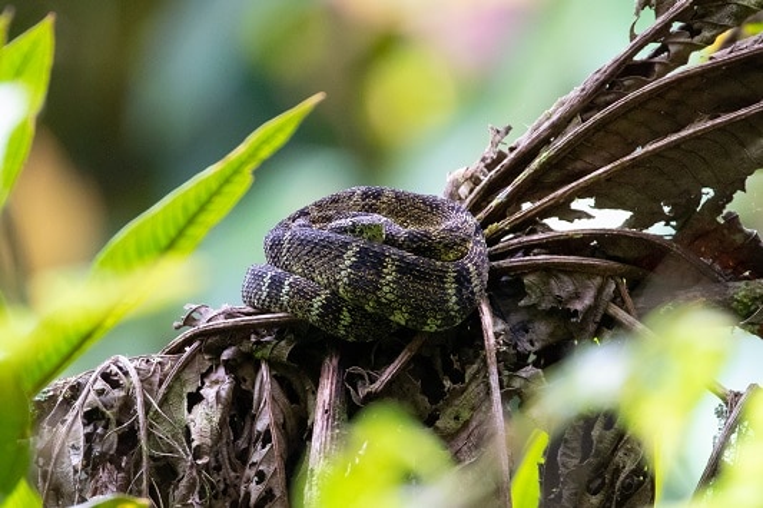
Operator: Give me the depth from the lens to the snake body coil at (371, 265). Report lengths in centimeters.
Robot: 69.5cm.
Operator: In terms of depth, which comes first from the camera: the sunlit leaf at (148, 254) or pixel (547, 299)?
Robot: The sunlit leaf at (148, 254).
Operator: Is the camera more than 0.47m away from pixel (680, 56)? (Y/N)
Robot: Y.
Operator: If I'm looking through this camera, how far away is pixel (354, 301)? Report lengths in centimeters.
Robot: 68.2cm.
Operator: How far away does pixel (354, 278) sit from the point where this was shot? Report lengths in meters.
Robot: 0.694m.
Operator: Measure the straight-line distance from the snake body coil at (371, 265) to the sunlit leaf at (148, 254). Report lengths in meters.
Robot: 0.274m.
